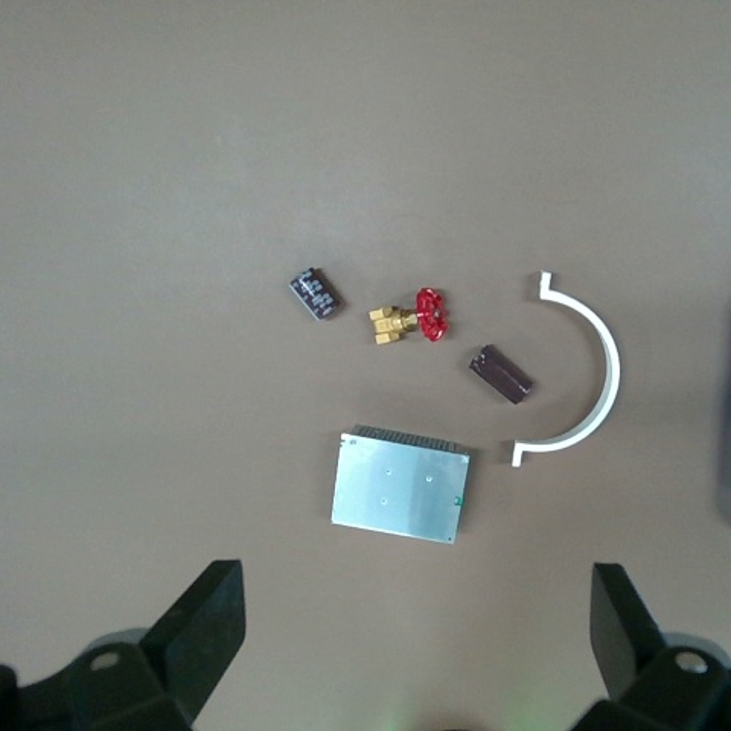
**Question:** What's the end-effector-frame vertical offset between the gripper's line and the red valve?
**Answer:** up 8.4 centimetres

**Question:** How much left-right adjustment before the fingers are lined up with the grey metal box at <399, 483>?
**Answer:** left 4.5 centimetres

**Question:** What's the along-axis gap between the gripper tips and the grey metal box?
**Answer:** 42.6 centimetres

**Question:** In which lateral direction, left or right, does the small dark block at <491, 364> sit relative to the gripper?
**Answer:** right

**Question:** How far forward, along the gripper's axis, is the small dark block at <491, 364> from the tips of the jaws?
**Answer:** 42.3 centimetres

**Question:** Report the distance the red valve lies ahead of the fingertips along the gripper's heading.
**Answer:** 40.2 centimetres

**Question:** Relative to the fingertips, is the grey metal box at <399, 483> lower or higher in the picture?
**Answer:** higher

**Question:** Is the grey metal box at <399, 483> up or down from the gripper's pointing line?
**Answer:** down

